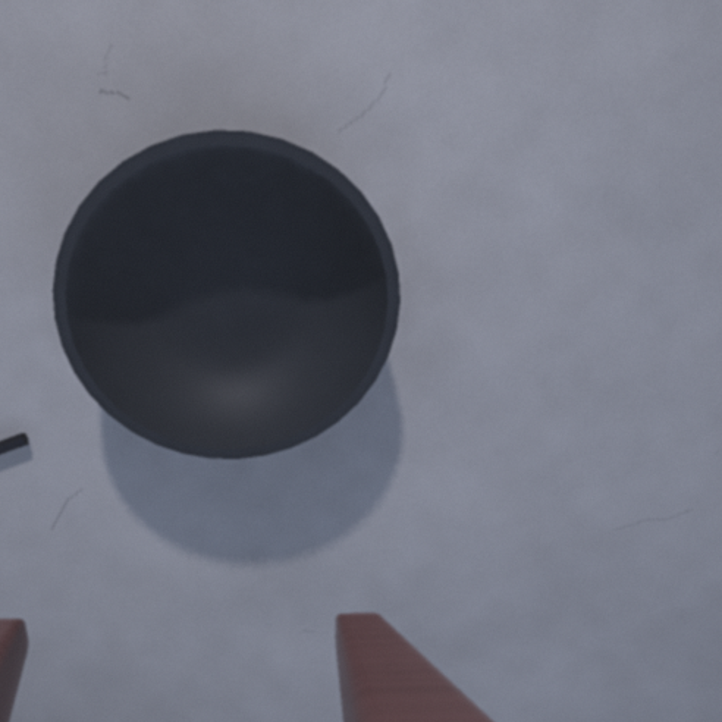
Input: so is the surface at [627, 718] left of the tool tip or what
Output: No.
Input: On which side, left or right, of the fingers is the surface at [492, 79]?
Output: Right.
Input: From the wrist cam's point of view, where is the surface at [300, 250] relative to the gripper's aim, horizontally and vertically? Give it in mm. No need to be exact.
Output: Right 21 mm, up 10 mm.
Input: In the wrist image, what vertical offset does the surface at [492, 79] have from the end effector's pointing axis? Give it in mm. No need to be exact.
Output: Up 50 mm.
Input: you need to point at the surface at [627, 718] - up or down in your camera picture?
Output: Down.
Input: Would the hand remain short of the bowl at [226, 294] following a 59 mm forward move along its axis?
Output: Yes.
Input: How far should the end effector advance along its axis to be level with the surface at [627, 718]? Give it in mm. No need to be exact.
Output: Roughly 130 mm.
